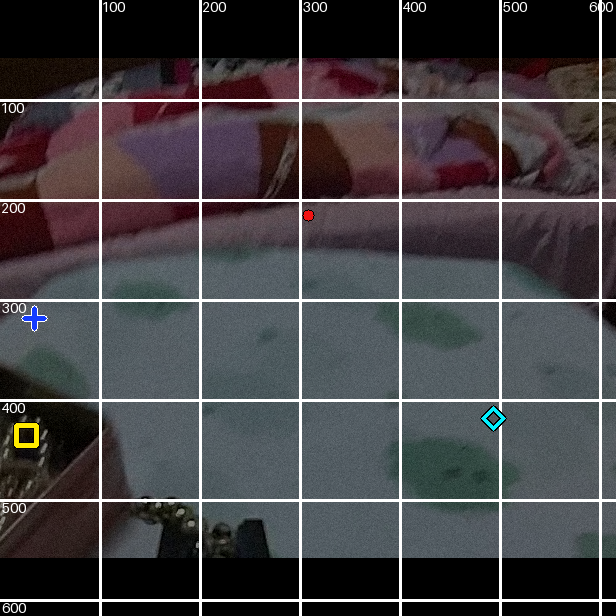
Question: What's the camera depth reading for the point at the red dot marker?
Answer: About 92 cm.

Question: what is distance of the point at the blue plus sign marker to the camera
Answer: About 34 cm.

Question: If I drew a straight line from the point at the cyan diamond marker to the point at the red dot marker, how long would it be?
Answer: About 70 cm.

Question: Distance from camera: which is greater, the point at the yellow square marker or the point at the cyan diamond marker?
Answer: The point at the cyan diamond marker.

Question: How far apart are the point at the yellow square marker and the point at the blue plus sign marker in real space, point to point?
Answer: About 15 cm.

